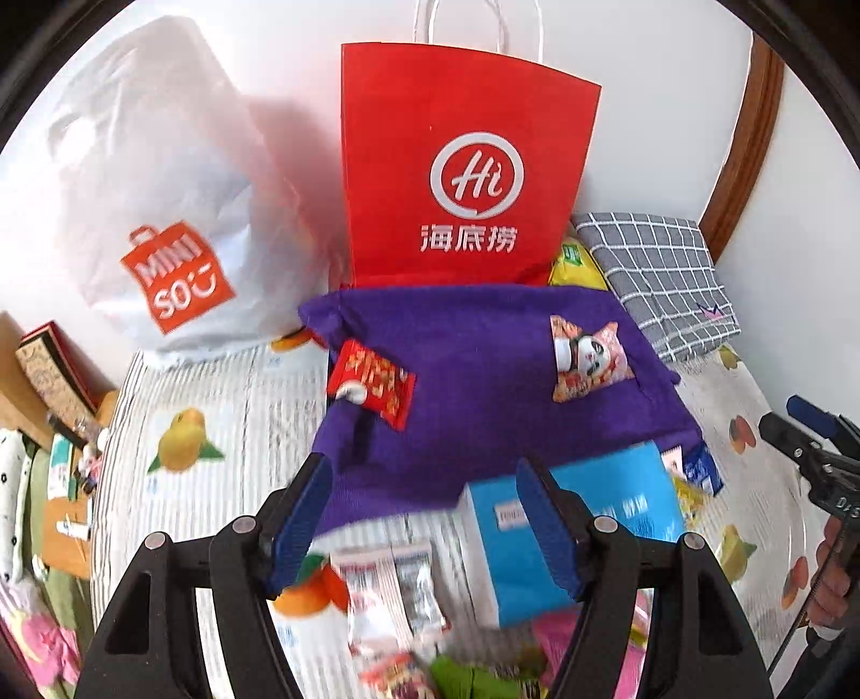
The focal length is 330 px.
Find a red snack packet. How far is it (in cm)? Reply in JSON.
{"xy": [371, 382], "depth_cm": 24.8}
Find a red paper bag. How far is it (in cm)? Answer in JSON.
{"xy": [462, 162], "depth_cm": 23.3}
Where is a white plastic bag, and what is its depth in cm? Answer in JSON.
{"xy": [161, 215], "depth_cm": 16.1}
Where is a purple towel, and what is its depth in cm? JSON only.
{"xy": [484, 334], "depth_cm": 33.6}
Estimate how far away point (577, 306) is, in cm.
35.7
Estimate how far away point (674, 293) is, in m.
0.378
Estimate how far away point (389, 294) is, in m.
0.322
